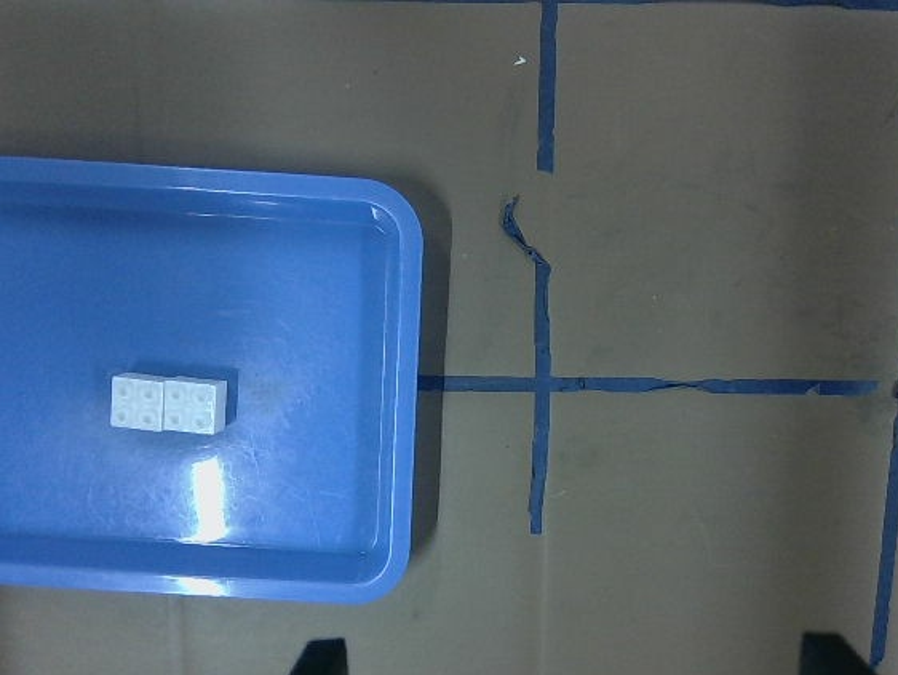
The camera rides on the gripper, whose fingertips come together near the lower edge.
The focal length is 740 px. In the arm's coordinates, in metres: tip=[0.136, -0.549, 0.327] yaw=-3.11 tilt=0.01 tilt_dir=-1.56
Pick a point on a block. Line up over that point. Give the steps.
Block: pixel (136, 392)
Going straight down, the gripper lands at: (534, 429)
Gap right in the image ≈ -0.249 m
Gap up in the image ≈ 0.030 m
Image right, in the arm's axes = (cos(yaw), sin(yaw)) = (cos(-3.11), sin(-3.11)) = (-1.000, -0.032)
Image up, in the arm's axes = (-sin(yaw), cos(yaw)) = (0.032, -1.000)
Move = gap right × image right + gap up × image up = -0.249 × (-1.000, -0.032) + 0.030 × (0.032, -1.000) = (0.250, -0.022) m
Goal = tip + move = (0.136, -0.549) + (0.250, -0.022) = (0.386, -0.571) m
Distance to move = √(0.250² + (-0.022)²) = 0.251 m
Lined up before the move (within 0.02 m)? 0.251 ≥ 0.02, so no
